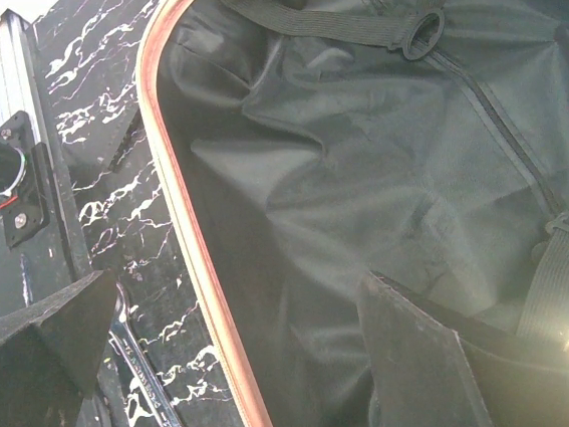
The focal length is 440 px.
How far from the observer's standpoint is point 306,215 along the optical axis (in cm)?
33.8

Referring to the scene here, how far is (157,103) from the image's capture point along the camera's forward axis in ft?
1.085

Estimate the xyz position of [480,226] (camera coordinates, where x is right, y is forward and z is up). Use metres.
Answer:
(0.124, 0.291, -0.009)

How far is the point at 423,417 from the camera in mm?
97

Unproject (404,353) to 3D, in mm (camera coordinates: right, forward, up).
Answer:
(29, 108, -34)

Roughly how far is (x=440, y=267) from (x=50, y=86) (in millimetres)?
552

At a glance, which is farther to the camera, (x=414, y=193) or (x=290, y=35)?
(x=290, y=35)

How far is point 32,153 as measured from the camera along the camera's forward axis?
542 mm

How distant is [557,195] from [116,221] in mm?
388

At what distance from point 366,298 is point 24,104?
2.051 feet

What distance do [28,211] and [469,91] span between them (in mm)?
492

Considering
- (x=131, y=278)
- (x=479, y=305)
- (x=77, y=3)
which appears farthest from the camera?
(x=77, y=3)

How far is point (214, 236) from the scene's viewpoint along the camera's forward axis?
0.967 ft

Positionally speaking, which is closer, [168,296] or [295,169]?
[295,169]

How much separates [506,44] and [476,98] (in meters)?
0.045

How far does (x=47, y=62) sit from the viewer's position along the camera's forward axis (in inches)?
23.40

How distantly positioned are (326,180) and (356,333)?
0.116 m

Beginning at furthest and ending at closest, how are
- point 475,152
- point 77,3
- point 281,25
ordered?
point 77,3 → point 281,25 → point 475,152

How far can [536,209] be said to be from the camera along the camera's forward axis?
286mm

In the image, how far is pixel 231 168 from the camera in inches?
14.19

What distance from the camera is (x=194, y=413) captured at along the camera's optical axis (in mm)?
357

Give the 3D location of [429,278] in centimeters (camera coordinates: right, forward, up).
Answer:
(9.3, 29.4, -4.3)

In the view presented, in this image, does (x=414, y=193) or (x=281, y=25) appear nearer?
(x=414, y=193)
